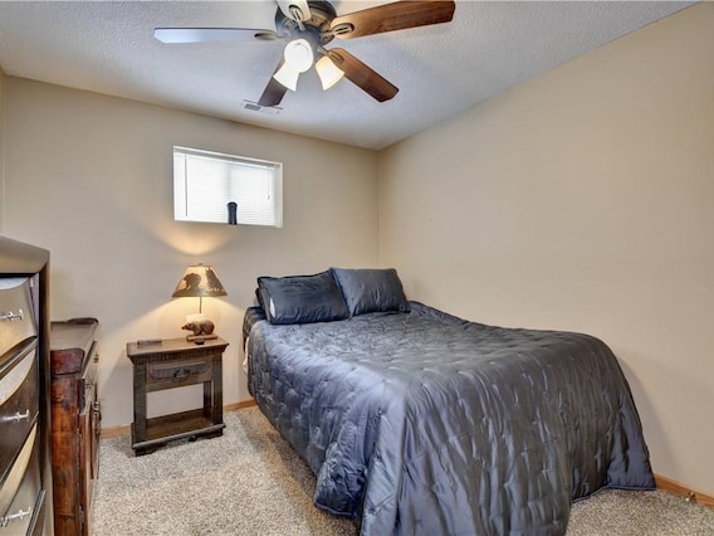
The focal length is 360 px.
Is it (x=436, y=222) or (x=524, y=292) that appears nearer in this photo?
(x=524, y=292)

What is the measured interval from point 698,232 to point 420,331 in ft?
4.95

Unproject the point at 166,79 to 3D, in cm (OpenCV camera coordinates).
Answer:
(-130, -128, 238)

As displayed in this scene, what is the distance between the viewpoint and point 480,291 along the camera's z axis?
2.92 m

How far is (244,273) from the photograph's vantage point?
3.09 meters

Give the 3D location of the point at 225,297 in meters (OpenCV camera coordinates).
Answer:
(-1.12, 0.25, 3.00)

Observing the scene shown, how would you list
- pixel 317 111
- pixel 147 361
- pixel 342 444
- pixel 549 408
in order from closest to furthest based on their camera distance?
pixel 342 444
pixel 549 408
pixel 147 361
pixel 317 111

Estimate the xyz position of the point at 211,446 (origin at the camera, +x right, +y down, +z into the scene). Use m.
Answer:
(-0.97, 1.18, 2.34)

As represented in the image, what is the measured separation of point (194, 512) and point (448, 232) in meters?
2.63

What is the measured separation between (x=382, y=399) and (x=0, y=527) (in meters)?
0.98

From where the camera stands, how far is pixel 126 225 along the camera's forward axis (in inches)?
103

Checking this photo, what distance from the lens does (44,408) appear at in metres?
0.94

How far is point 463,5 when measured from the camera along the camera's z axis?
1.82 m

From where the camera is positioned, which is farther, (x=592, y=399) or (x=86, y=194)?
(x=86, y=194)

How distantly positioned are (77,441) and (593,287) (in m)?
2.66

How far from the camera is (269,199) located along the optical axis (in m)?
3.33

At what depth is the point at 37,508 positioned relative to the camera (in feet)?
2.75

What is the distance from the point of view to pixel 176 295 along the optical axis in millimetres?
2543

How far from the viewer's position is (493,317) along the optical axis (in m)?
2.82

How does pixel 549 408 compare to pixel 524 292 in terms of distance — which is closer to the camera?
pixel 549 408

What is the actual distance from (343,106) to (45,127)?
210cm

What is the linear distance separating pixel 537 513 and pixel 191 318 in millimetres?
2340

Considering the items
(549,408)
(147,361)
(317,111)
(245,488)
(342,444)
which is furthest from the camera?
(317,111)
